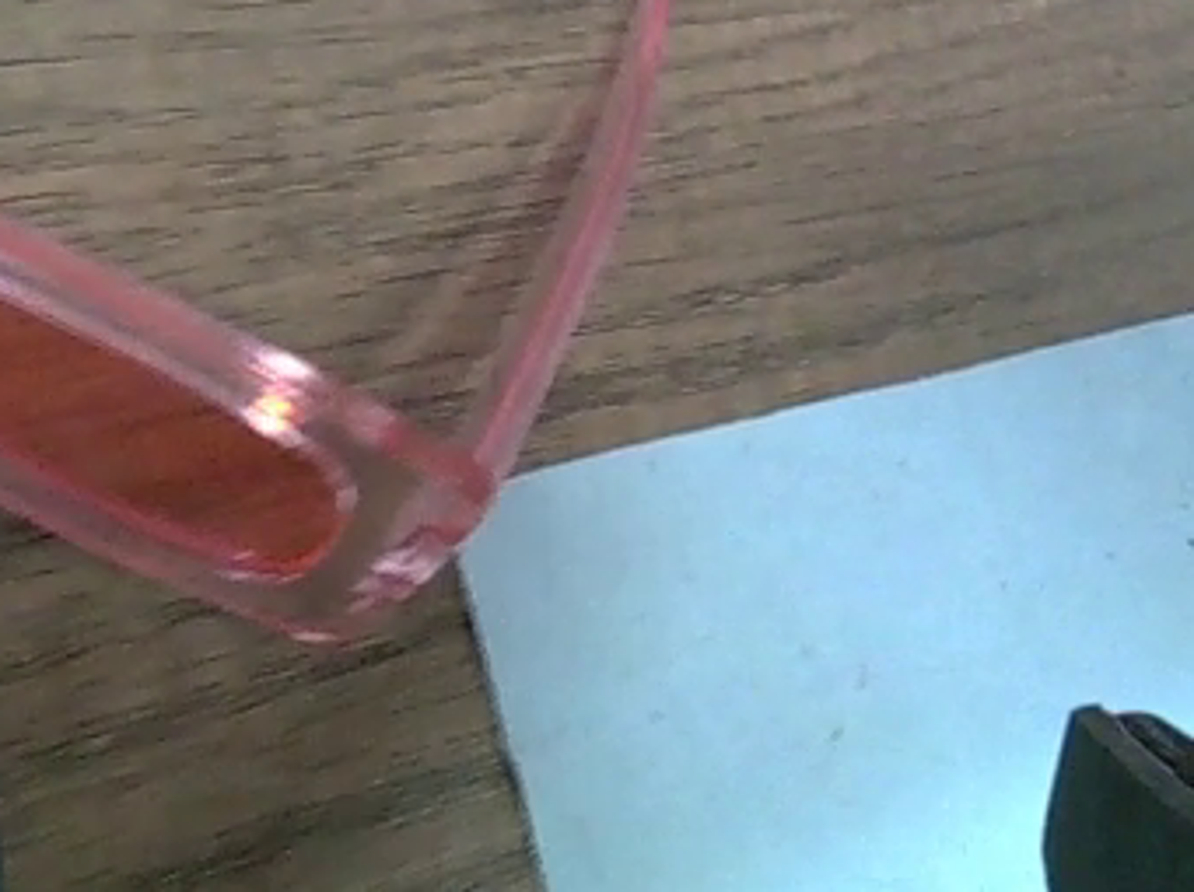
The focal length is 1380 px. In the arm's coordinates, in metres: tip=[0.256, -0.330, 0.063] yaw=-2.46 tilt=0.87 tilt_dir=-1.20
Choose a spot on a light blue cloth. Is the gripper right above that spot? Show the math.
Light blue cloth: pixel (793, 641)
Spot straight below the gripper: (347, 816)
Gap right in the image ≈ 0.053 m
Gap up in the image ≈ 0.020 m
Image right, in the arm's axes = (cos(yaw), sin(yaw)) = (cos(-2.46), sin(-2.46)) = (-0.777, -0.630)
Image up, in the arm's axes = (-sin(yaw), cos(yaw)) = (0.630, -0.777)
Move = gap right · image right + gap up · image up = 0.053 · (-0.777, -0.630) + 0.020 · (0.630, -0.777) = (-0.029, -0.049) m
Target = tip + move = (0.256, -0.330) + (-0.029, -0.049) = (0.227, -0.379) m
Length of the move = √((-0.029)² + (-0.049)²) = 0.057 m
Lined up (within 0.02 m)? 0.057 ≥ 0.02, so no
